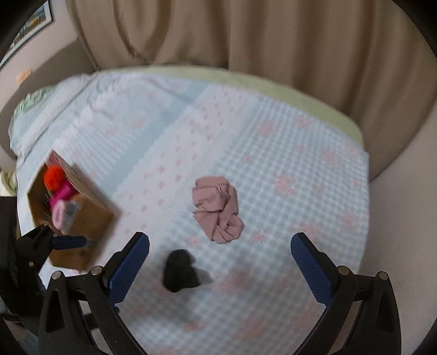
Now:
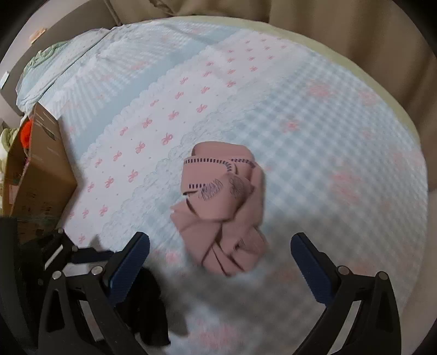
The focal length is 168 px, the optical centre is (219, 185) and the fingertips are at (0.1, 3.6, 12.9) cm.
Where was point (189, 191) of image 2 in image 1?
[199, 204]
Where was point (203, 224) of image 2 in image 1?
[209, 216]
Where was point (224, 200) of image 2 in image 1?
[218, 202]
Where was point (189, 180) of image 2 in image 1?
[198, 198]
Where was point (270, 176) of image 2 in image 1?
[239, 189]
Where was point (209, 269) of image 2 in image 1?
[216, 240]
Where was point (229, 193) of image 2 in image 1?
[219, 199]
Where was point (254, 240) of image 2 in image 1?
[235, 220]
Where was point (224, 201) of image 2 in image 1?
[218, 202]
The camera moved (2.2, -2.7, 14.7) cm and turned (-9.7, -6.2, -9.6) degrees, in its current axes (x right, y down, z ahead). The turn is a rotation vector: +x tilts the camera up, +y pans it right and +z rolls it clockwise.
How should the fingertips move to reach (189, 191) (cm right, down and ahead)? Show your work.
Same point in image 1: (199, 204)
Lens distortion: small
Without the rotation = (199, 204) rotated by (9.7, 6.2, 9.6) degrees = (217, 173)
Disparity in x = 217 − 189 = 28 px
Pixels from centre = 217 − 219 = -2 px
Depth = (focal length × move right − pixels from centre × move ahead) ÷ disparity = (168 × 2.2 − (-2) × 14.7) ÷ 28 = (369.6 − (-29.4)) ÷ 28 = 399 ÷ 28 = 14.2 cm
Right of the camera = (x − centre x) × depth ÷ focal length = (189 − 219) × 14.2 ÷ 168 = -2.5 cm
Down from the camera = (y − centre y) × depth ÷ focal length = (191 − 185) × 14.2 ÷ 168 = 0.5 cm
Offset = (right, down, depth) − fingertips = (-2.5, 0.5, 14.2) − (0.1, 3.6, 12.9) = (-2.6, -3.1, 1.3) cm
If I closed now, would that point be between the fingertips? no
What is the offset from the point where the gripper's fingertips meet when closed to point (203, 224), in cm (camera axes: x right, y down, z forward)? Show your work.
Same point in image 1: (209, 216)
Lens distortion: small
Without the rotation = (209, 216) rotated by (9.7, 6.2, 9.6) degrees = (225, 187)
Disparity in y = 187 − 224 = -37 px
Pixels from centre = 187 − 185 = 2 px
Depth = (focal length × move down − pixels from centre × move ahead) ÷ disparity = (168 × (-2.7) − 2 × 14.7) ÷ (-37) = (-453.6 − 29.4) ÷ (-37) = -483 ÷ (-37) = 13.1 cm
Right of the camera = (x − centre x) × depth ÷ focal length = (203 − 219) × 13.1 ÷ 168 = -1.2 cm
Down from the camera = (y − centre y) × depth ÷ focal length = (224 − 185) × 13.1 ÷ 168 = 3.0 cm
Offset = (right, down, depth) − fingertips = (-1.2, 3.0, 13.1) − (0.1, 3.6, 12.9) = (-1.3, -0.6, 0.2) cm
If I closed now, would that point be between the fingertips? yes
